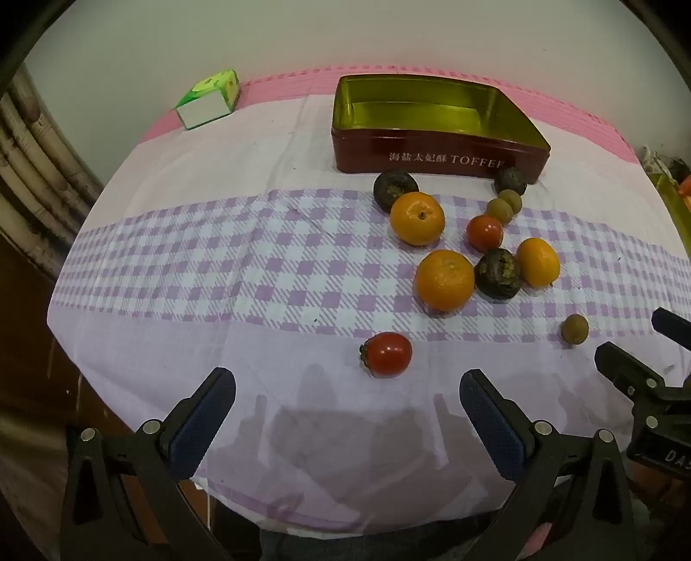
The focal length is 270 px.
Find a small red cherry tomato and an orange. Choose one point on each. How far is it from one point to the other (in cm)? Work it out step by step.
Small red cherry tomato: pixel (385, 353), depth ≈ 17.6 cm
Orange: pixel (416, 219), depth ≈ 20.7 cm
Difference in the image plane ≈ 10.6 cm
Depth difference = 20.7 - 17.6 = 3.1 cm
Straight-line distance = √(difference in the image plane² + depth difference²) = √(10.6² + 3.1²) = 11.0 cm
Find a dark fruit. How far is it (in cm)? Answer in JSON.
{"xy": [497, 271], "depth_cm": 19.7}
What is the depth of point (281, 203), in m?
0.252
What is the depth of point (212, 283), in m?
0.242
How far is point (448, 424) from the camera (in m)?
0.175
